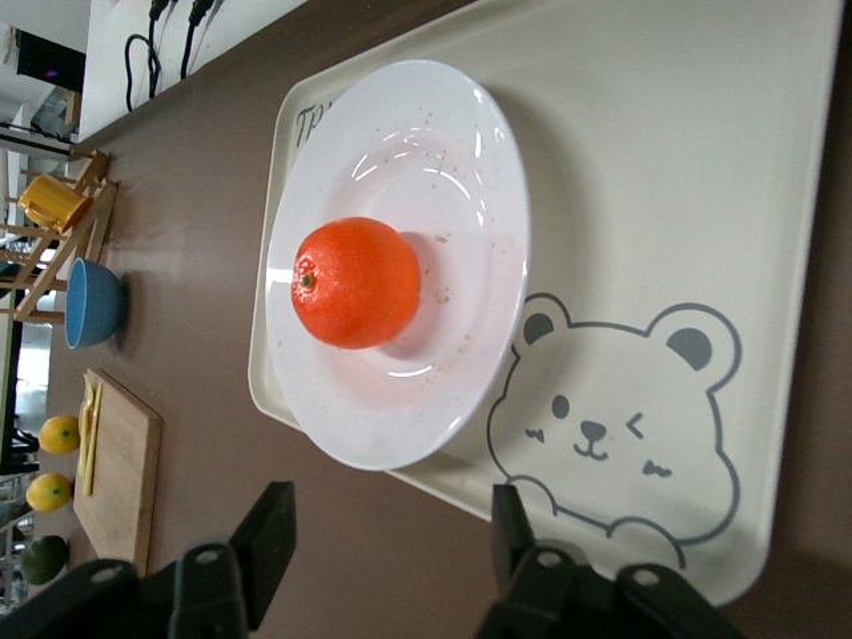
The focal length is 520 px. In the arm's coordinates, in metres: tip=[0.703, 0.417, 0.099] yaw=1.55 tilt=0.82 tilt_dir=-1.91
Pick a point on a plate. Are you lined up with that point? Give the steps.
Plate: at (459, 148)
Going straight down, the gripper lands at: (555, 470)
Gap right in the image ≈ -0.044 m
Gap up in the image ≈ 0.163 m
Image right, in the arm's axes = (cos(yaw), sin(yaw)) = (cos(1.55), sin(1.55)) = (0.021, 1.000)
Image up, in the arm's axes = (-sin(yaw), cos(yaw)) = (-1.000, 0.021)
Move = gap right × image right + gap up × image up = -0.044 × (0.021, 1.000) + 0.163 × (-1.000, 0.021) = (-0.164, -0.041) m
New position = tip + move = (0.703, 0.417) + (-0.164, -0.041) = (0.539, 0.376) m
Length of the move = √((-0.164)² + (-0.041)²) = 0.169 m
Lined up (within 0.02 m)? 0.169 ≥ 0.02, so no
